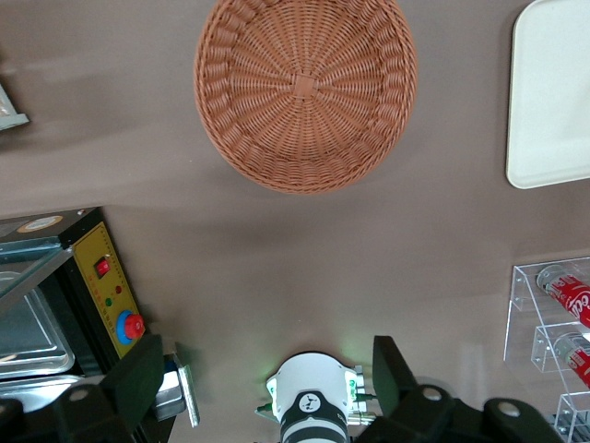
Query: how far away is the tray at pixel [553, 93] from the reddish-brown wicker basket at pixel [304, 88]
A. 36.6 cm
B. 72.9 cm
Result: A
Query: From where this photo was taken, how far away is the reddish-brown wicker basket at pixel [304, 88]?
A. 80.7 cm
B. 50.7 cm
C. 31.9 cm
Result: B
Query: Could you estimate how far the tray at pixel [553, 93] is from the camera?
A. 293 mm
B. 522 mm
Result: B
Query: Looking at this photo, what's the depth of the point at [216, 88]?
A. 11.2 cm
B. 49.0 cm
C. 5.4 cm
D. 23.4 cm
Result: B
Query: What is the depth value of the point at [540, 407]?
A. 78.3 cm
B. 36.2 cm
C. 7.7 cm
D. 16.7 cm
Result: A
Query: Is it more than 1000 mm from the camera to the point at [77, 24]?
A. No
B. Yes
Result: A
